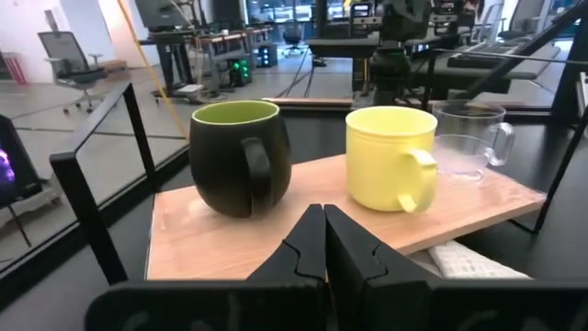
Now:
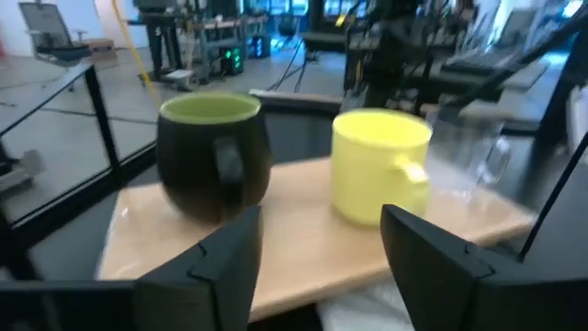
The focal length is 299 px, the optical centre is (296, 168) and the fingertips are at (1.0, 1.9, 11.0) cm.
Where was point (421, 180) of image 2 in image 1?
[429, 163]
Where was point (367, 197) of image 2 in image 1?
[382, 184]
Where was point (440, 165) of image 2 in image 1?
[449, 152]
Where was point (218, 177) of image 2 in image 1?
[248, 173]
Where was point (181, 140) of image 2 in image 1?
[212, 142]
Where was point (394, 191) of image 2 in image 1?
[406, 176]
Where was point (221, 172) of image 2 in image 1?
[250, 168]
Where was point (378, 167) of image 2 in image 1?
[390, 156]
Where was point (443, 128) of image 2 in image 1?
[449, 119]
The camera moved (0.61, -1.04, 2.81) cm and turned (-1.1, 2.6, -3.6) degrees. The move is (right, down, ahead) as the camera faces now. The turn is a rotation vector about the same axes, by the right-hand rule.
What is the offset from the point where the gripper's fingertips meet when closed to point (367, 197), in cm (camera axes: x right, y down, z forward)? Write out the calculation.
Same point in image 1: (382, 184)
Lens distortion: small
With the camera's turn undone = (382, 184) rotated by (1.1, -2.6, 3.6) degrees = (366, 183)
Disparity in y = 183 − 197 = -14 px
Pixels from centre = 183 − 168 = 15 px
Depth = (focal length × move down − pixels from centre × move ahead) / disparity = (299 × (-1.04) − 15 × 2.81) / (-14) = (-310.96 − 42.15) / (-14) = -353.11 / (-14) = 25.2 cm
Right of the camera = (x − centre x) × depth / focal length = (367 − 296) × 25.2 / 299 = 6.0 cm
Down from the camera = (y − centre y) × depth / focal length = (197 − 168) × 25.2 / 299 = 2.4 cm
From the fingertips = (right, down, depth) − fingertips = (6.0, 2.4, 25.2) − (1.0, 1.9, 11.0) = (5.0, 0.5, 14.2) cm
Between the fingers? no
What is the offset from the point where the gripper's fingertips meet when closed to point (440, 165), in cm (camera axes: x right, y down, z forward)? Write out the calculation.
Same point in image 1: (449, 152)
Lens distortion: small
With the camera's turn undone = (449, 152) rotated by (1.1, -2.6, 3.6) degrees = (433, 156)
Disparity in y = 156 − 165 = -9 px, too small to triangulate
Depth by eye ≈ 32.5 cm
Right of the camera ≈ 15.8 cm
Down from the camera ≈ -0.4 cm
From the fingertips = (right, down, depth) − fingertips = (15.8, -0.4, 32.5) − (1.0, 1.9, 11.0) = (14.8, -2.3, 21.5) cm
Between the fingers? no
